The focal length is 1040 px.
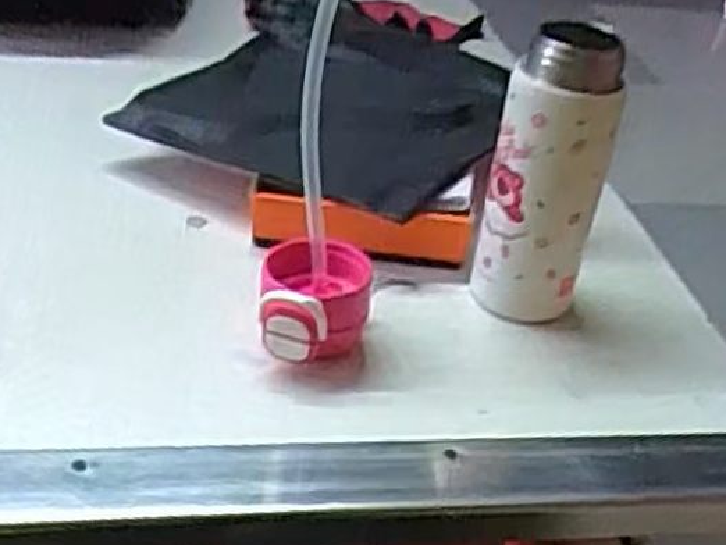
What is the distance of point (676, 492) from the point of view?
57.8 cm

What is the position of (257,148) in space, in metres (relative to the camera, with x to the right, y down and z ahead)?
(-0.075, -0.088, 0.751)

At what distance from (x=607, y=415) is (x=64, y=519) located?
318mm

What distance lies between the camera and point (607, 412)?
2.047 ft

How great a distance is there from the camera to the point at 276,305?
1.945 ft

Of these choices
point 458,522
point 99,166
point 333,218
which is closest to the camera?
point 458,522

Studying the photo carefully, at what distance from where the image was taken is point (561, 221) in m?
0.649

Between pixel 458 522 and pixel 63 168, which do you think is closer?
pixel 458 522

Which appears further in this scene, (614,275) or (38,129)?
(38,129)

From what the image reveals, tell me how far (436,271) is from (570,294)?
9.5cm

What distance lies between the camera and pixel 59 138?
82.2 centimetres

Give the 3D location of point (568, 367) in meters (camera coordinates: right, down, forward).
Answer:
(0.131, 0.061, 0.662)

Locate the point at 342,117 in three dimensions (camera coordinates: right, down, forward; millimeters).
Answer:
(-15, -116, 793)

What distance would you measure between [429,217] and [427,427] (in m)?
0.180

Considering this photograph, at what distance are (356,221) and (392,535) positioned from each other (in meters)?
0.239

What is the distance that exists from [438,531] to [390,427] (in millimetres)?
65

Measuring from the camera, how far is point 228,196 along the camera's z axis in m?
0.752

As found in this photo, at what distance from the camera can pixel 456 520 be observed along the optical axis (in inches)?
21.85

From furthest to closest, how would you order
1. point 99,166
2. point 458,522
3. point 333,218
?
point 99,166 → point 333,218 → point 458,522

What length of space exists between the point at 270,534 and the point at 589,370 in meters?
0.245

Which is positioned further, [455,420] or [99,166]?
[99,166]

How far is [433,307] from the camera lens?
0.699 meters

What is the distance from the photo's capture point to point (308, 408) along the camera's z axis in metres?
0.588
